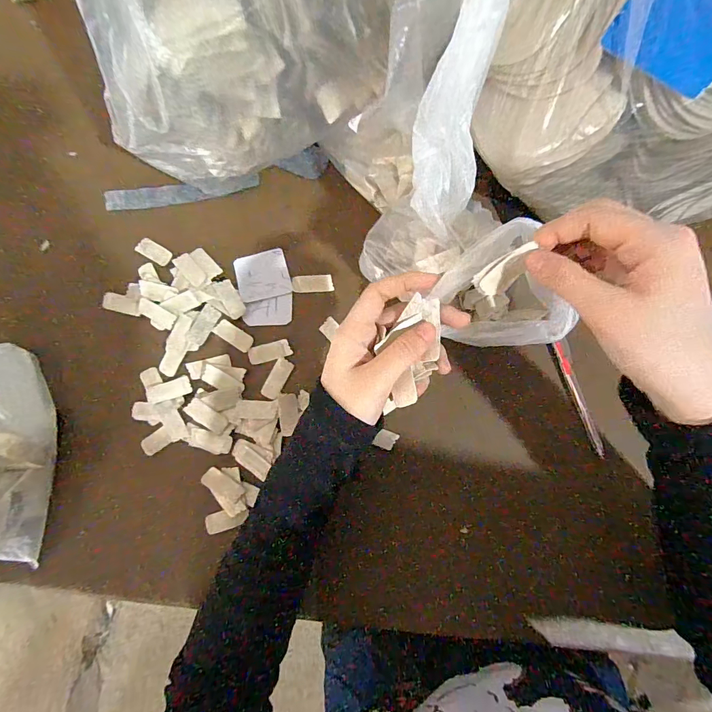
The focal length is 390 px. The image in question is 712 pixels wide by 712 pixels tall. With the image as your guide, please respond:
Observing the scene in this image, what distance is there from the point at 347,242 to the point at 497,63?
0.19m

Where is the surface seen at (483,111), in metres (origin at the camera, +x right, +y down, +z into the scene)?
(0.103, -0.196, 0.315)

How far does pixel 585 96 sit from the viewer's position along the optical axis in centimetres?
26.1

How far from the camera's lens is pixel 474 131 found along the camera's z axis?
0.33 metres

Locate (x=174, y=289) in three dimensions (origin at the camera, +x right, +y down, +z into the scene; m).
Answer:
(-0.182, -0.066, 0.399)

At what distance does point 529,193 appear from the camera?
1.132ft

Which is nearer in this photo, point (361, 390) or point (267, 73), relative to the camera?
point (361, 390)

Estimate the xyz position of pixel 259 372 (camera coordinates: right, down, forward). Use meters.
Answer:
(-0.095, 0.017, 0.389)

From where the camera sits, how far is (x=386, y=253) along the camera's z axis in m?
0.36

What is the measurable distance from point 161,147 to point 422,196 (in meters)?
0.24

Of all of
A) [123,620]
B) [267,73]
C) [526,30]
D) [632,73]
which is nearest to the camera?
[632,73]

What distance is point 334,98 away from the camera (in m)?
0.34

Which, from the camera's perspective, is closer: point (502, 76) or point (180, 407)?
point (502, 76)

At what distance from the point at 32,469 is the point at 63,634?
0.99 meters

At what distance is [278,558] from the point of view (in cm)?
34.7

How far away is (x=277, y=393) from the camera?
381mm

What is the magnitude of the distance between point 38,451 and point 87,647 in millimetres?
1003

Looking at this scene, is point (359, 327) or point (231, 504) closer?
point (359, 327)

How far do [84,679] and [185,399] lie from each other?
1111 millimetres

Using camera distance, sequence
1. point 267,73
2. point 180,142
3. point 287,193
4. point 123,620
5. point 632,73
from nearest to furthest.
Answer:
point 632,73
point 267,73
point 180,142
point 287,193
point 123,620

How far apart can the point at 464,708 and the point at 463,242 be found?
0.36 m

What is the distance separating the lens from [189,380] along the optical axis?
15.29 inches

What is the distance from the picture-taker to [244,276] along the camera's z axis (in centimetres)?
40.4
